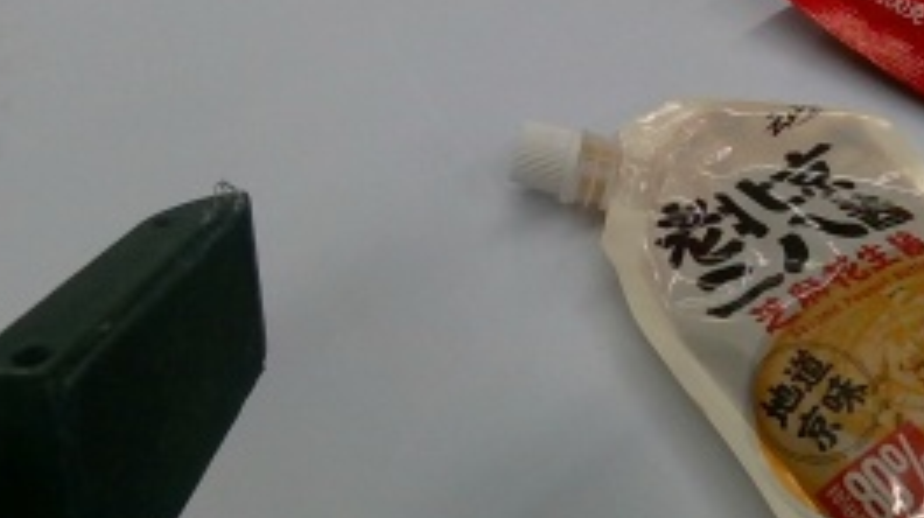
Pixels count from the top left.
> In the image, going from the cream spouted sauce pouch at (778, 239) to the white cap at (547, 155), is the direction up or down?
up
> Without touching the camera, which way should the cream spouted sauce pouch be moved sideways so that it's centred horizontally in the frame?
left
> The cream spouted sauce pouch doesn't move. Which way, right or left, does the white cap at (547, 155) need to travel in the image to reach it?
right
